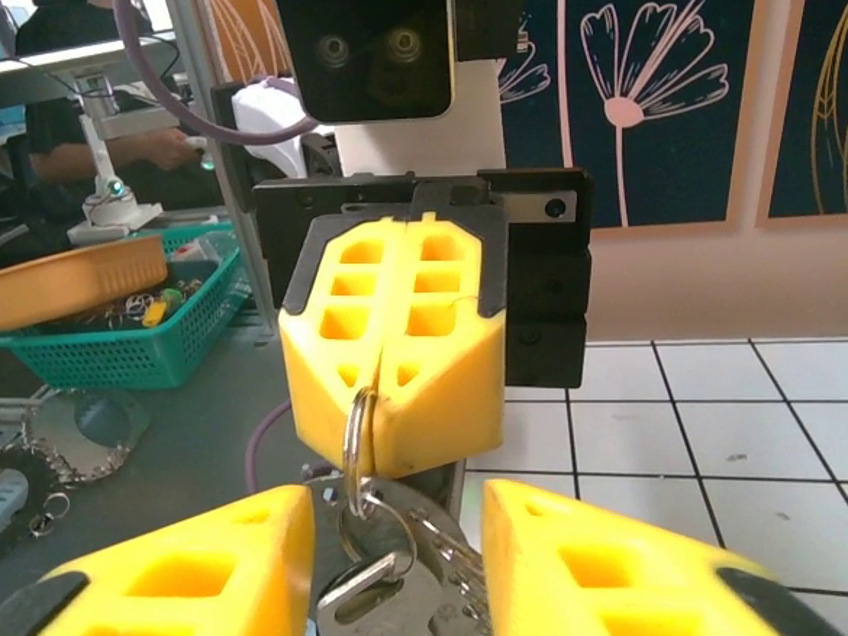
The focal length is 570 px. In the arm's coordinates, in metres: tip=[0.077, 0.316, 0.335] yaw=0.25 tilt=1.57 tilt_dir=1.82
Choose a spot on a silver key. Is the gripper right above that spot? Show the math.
Silver key: pixel (376, 607)
Going straight down, the gripper lands: below the image
Error right in the image ≈ -0.008 m
Error up in the image ≈ 0.006 m
Image right, in the arm's axes = (cos(yaw), sin(yaw)) = (cos(0.25), sin(0.25)) = (0.969, 0.247)
Image up, in the arm's axes = (-sin(yaw), cos(yaw)) = (-0.247, 0.969)
Move = error right × image right + error up × image up = -0.008 × (0.969, 0.247) + 0.006 × (-0.247, 0.969) = (-0.009, 0.004) m
Goal = tip + move = (0.077, 0.316) + (-0.009, 0.004) = (0.068, 0.320) m
Length of the move = √((-0.009)² + 0.004²) = 0.010 m
Lined up (within 0.02 m)? 0.010 < 0.02, so yes
